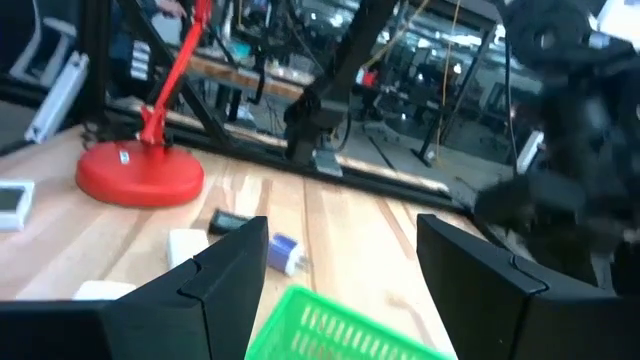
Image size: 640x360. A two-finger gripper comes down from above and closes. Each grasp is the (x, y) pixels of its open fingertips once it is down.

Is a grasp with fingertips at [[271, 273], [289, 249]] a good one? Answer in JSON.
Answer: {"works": true}

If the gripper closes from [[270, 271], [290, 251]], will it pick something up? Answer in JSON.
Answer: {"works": true}

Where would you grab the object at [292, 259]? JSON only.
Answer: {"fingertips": [[250, 256], [314, 273]]}

